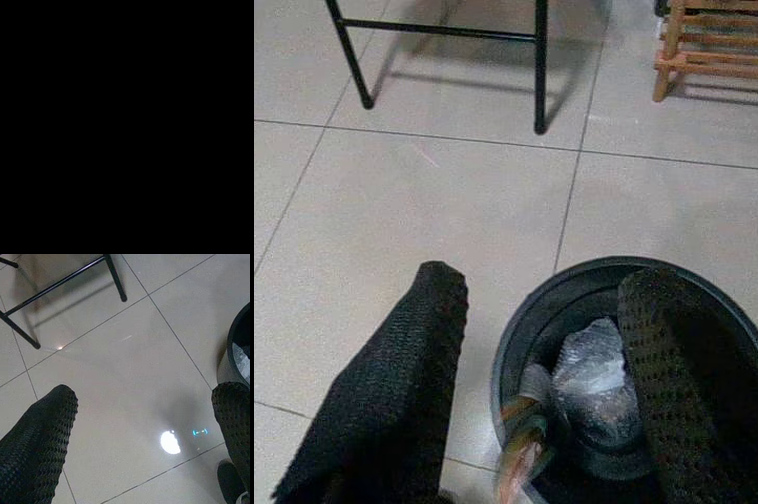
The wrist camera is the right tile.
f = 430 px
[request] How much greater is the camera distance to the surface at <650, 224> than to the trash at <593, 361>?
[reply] 4.9 in more distance.
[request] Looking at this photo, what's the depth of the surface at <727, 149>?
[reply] Depth: 29.2 in.
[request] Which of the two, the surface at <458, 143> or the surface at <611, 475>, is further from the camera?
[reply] I think the surface at <458, 143>.
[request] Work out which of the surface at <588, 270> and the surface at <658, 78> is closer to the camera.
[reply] Looks like the surface at <588, 270>.
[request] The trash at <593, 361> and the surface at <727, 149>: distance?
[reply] Approximately 18.0 in.
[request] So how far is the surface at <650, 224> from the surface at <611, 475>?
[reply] It's about 15.4 in.
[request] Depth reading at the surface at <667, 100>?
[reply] I'd say 31.6 in.
